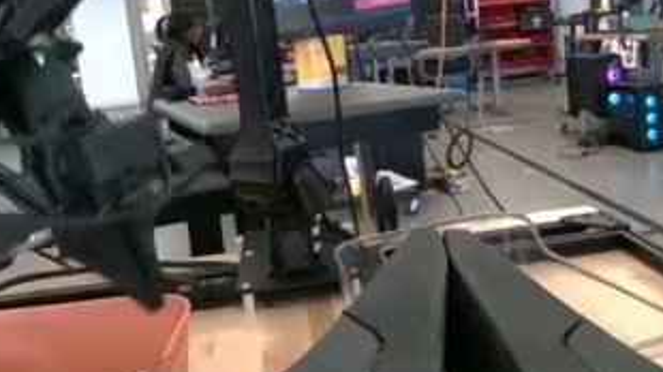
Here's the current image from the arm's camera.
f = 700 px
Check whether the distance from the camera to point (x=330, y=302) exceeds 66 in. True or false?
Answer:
False.
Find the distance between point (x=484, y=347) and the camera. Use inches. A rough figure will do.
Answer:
3 in.
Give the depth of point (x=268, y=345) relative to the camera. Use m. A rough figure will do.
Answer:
0.64 m.
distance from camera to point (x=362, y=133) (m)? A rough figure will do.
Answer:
1.14 m.
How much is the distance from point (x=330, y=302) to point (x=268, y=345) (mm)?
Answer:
101 mm.
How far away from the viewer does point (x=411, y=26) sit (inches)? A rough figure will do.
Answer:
38 in.
